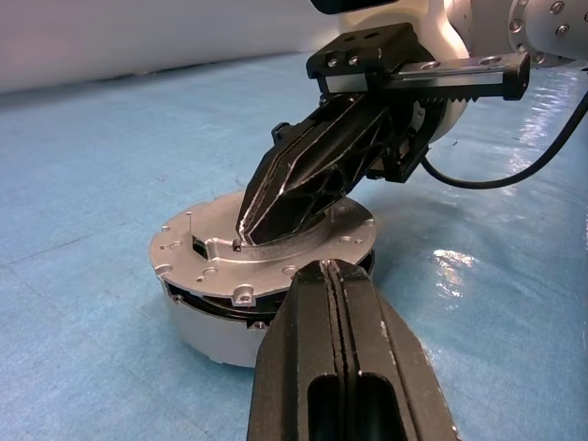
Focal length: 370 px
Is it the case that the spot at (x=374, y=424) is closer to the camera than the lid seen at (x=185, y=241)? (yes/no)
Yes.
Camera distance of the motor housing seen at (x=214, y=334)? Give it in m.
0.130 meters.
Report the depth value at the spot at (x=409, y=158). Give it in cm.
16.0 centimeters.
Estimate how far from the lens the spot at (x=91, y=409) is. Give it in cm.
12.8 centimeters.
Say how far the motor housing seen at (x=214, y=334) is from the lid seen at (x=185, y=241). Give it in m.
0.039 meters.
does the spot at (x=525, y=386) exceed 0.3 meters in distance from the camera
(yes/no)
No.
